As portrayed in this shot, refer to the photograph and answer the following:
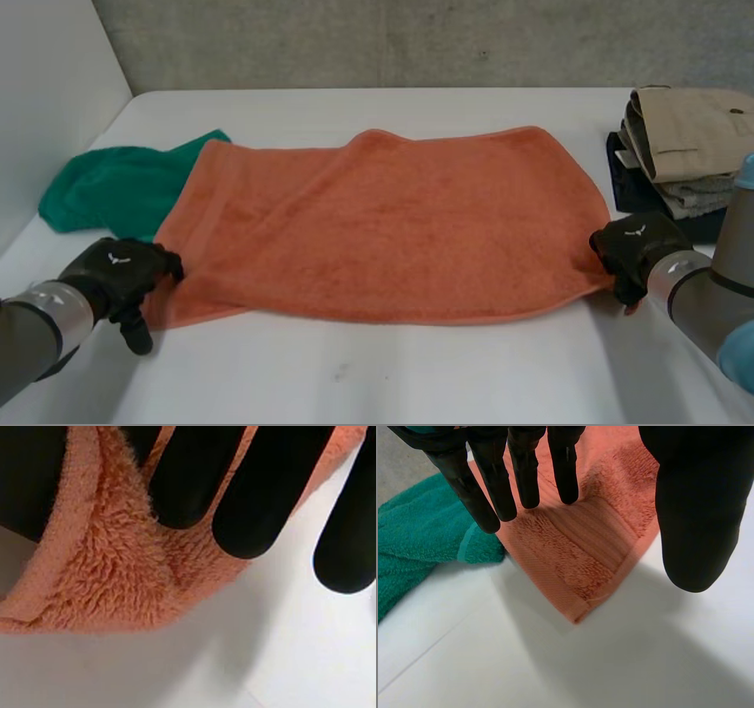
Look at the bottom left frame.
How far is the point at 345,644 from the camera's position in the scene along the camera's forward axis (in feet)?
0.63

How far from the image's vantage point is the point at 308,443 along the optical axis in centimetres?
12.5

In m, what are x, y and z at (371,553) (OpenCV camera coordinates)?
(0.037, -0.003, 0.115)

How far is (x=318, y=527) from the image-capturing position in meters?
0.22

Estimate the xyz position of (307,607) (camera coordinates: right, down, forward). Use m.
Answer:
(0.040, 0.014, 0.190)

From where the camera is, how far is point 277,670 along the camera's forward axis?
0.556 ft

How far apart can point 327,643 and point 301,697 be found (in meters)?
0.03

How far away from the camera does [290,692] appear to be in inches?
6.61

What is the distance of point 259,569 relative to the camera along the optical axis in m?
0.18

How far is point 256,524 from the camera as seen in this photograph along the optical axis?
0.13m

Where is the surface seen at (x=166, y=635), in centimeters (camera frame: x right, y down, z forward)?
(-0.6, 1.9, 15.2)

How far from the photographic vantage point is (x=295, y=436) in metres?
0.12

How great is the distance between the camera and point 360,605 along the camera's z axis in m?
0.21
